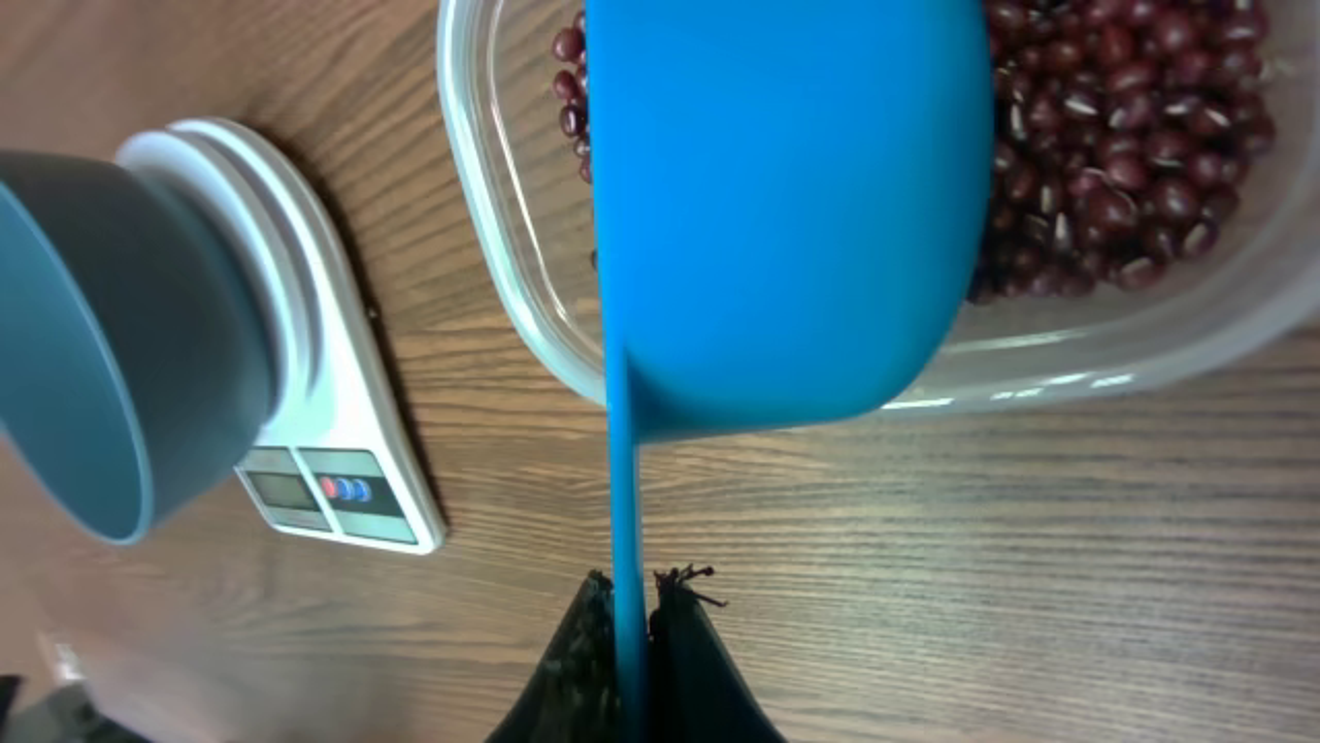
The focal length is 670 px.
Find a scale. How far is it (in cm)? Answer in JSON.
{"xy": [333, 475], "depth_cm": 33.8}
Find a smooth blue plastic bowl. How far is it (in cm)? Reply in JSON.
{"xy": [135, 372], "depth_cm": 22.7}
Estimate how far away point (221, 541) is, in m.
0.489
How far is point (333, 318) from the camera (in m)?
0.289
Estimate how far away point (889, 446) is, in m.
0.203
